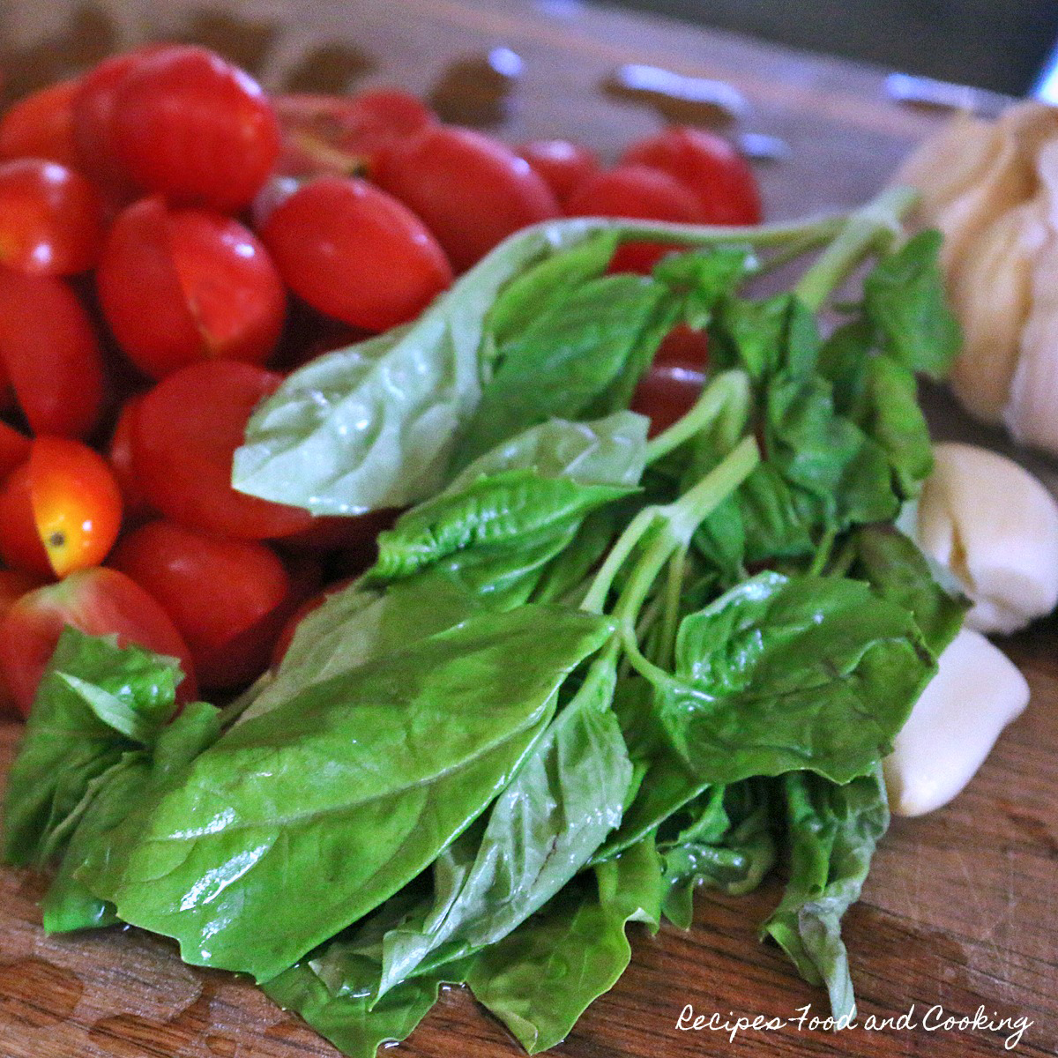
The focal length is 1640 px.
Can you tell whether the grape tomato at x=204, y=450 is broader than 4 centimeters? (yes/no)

No.

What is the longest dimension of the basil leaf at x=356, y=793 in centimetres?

6.5 centimeters.

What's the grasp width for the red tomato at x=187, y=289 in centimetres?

2.6 centimeters.

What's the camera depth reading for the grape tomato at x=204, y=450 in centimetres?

22.8 centimeters.

